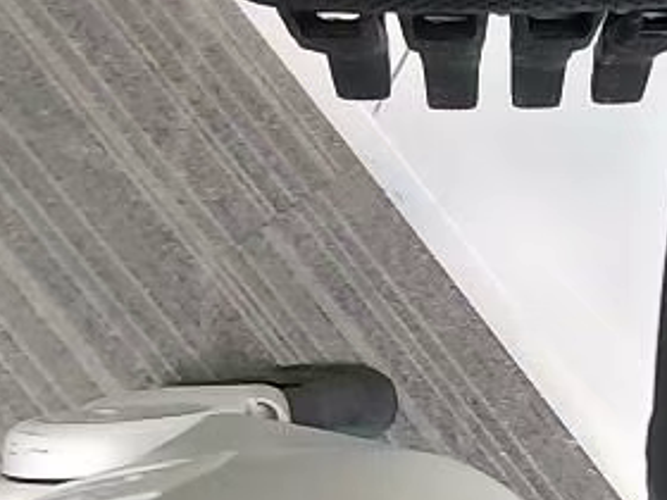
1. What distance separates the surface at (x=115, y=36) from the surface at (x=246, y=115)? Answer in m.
Approximately 0.121 metres.
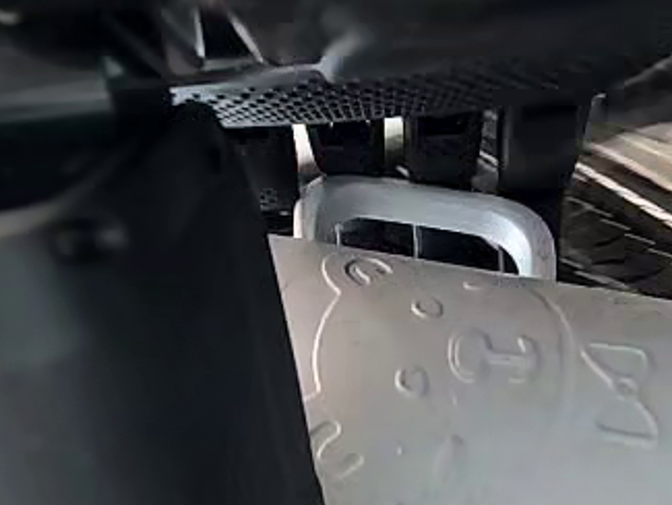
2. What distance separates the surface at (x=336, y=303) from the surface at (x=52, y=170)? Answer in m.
Approximately 0.056 metres.
